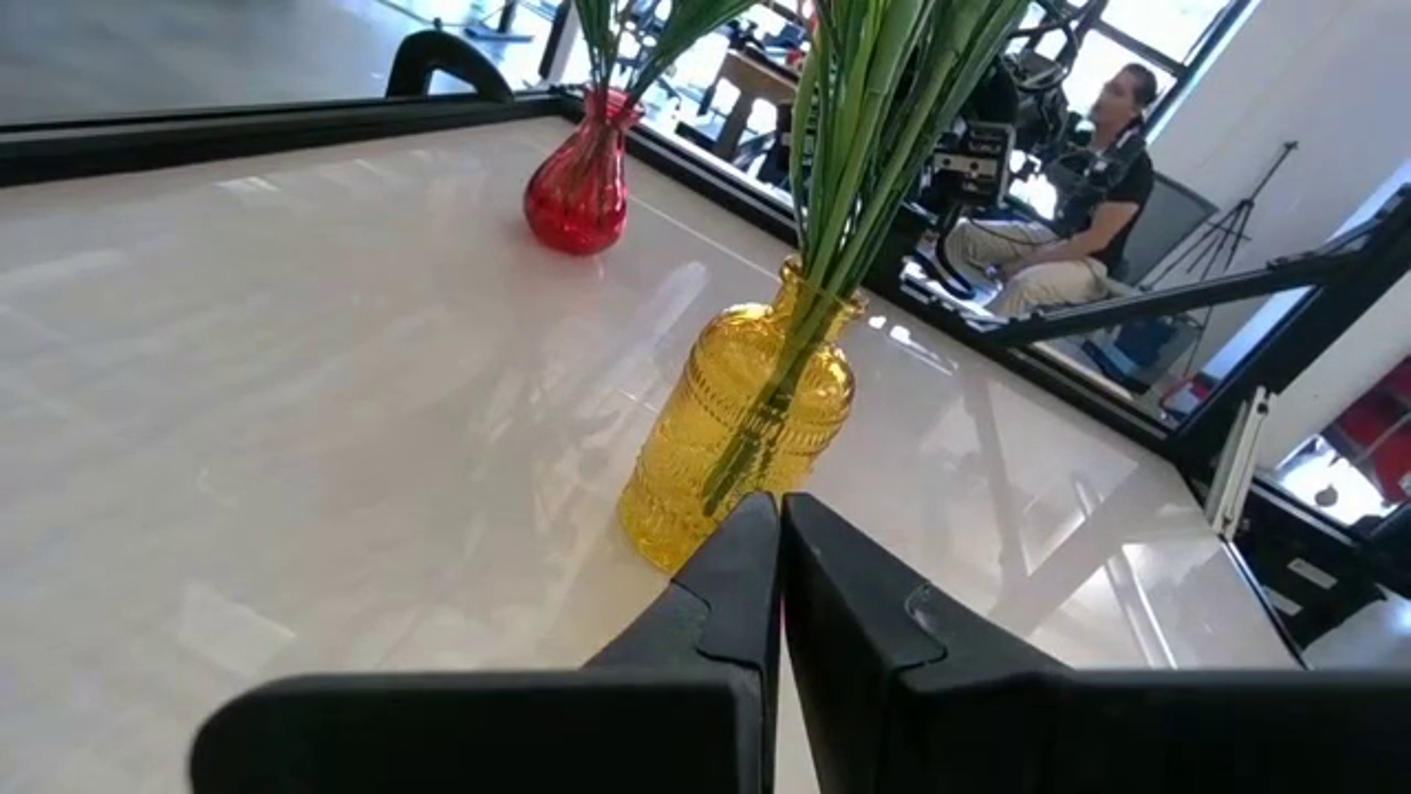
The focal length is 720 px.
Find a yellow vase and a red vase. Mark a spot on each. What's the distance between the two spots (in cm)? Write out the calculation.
Yellow vase: pixel (757, 409), depth ≈ 24.7 cm
Red vase: pixel (576, 195), depth ≈ 46.4 cm
Difference in the image plane ≈ 17.2 cm
Depth difference = 46.4 - 24.7 = 21.7 cm
Distance = √(difference in the image plane² + depth difference²) = √(17.2² + 21.7²) = 27.7 cm
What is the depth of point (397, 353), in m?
0.325
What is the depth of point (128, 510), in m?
0.213
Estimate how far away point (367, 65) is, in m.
3.137
